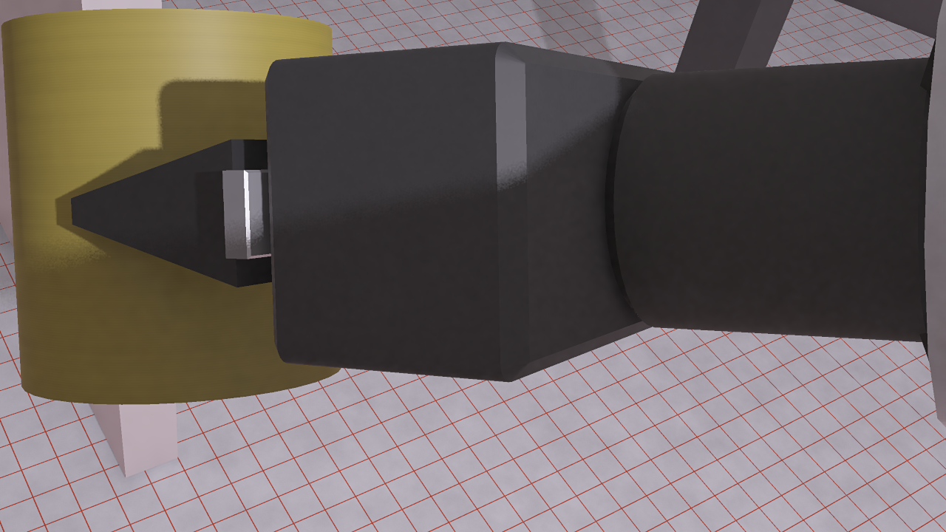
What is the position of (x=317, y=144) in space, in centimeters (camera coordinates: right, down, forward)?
(-2.7, -2.1, 19.8)

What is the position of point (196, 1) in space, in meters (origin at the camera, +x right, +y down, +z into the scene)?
(-0.551, -0.526, 2.241)

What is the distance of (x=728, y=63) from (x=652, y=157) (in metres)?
1.410

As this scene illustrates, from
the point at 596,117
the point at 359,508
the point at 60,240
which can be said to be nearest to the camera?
the point at 596,117

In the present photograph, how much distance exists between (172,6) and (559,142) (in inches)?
85.39

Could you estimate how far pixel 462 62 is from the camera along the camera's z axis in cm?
18.3

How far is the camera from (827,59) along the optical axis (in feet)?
8.129

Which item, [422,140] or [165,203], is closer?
[422,140]

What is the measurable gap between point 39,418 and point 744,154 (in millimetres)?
1461

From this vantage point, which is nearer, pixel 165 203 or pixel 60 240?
pixel 165 203

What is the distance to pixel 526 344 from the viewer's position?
18.5 cm

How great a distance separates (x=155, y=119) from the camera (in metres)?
0.242

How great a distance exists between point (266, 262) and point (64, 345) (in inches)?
2.47

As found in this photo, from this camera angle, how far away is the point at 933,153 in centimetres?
16.8

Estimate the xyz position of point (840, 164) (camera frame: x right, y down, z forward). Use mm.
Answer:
(62, -17, 189)

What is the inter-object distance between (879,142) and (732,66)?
1.416m

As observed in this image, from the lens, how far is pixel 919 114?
186 millimetres

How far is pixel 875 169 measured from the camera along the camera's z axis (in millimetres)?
186

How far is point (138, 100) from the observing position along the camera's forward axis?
24.1 cm

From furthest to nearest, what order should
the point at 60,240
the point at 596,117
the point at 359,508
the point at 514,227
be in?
the point at 359,508
the point at 60,240
the point at 596,117
the point at 514,227

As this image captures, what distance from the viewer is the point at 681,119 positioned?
20.6 centimetres

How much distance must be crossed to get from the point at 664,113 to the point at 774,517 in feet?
4.839
